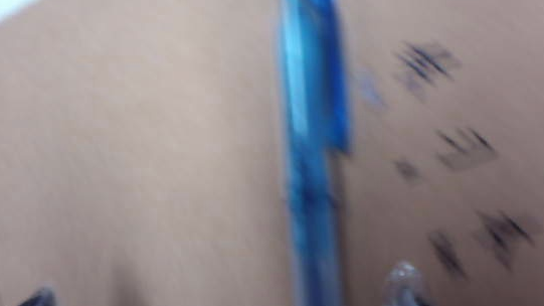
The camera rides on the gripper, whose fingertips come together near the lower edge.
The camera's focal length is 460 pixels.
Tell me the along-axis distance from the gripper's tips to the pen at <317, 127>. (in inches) 1.3 in
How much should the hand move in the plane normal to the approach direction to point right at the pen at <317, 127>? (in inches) right by 0.9 in, then up by 0.8 in
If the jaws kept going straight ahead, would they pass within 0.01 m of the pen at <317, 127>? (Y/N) N
